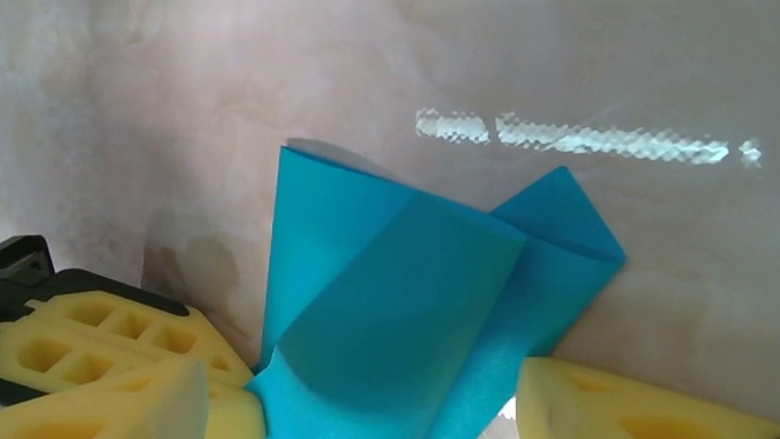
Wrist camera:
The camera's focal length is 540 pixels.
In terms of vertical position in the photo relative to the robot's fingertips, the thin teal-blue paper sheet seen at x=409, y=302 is further up.
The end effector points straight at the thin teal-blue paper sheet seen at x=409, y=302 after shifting 0.9 centimetres right and 0.6 centimetres up.
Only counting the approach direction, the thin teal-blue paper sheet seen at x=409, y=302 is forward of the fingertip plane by 1.4 centimetres.
